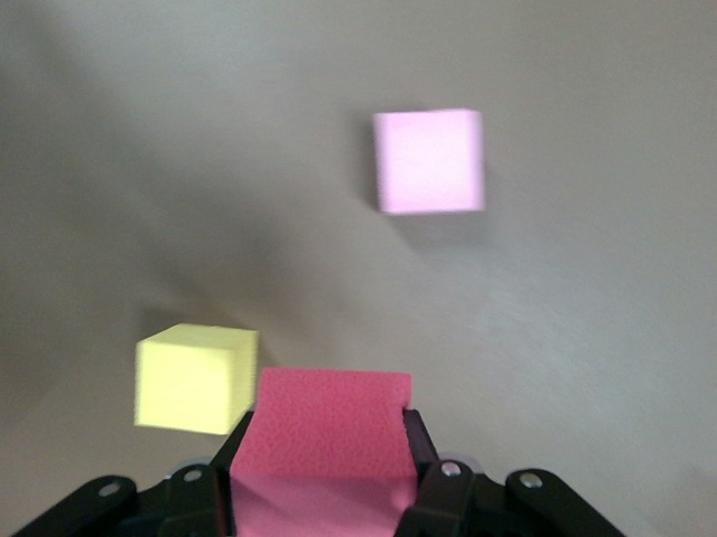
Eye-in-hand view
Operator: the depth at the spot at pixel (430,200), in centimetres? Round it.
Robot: 28 cm
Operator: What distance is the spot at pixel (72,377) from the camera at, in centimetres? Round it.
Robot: 36 cm
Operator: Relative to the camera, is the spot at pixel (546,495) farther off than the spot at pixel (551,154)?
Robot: no
